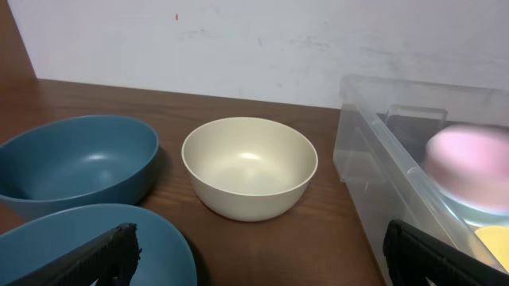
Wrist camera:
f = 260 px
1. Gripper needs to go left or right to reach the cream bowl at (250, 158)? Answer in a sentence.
In the photo, the cream bowl at (250, 158) is found to the left of the gripper.
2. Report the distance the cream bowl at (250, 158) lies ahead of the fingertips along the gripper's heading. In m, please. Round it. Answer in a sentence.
The axial distance from the jaws to the cream bowl at (250, 158) is 0.28m.
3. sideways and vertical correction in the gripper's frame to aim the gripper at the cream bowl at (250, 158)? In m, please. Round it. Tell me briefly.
It's 0.01m left and 0.12m down.
